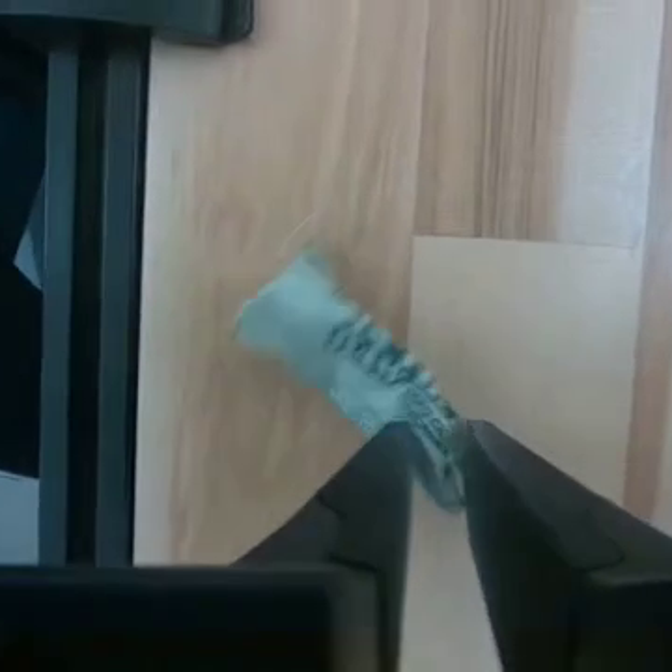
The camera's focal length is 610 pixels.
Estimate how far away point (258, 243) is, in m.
0.120
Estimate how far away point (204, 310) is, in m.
0.121
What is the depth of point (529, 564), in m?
0.072
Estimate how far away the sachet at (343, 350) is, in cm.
11.6
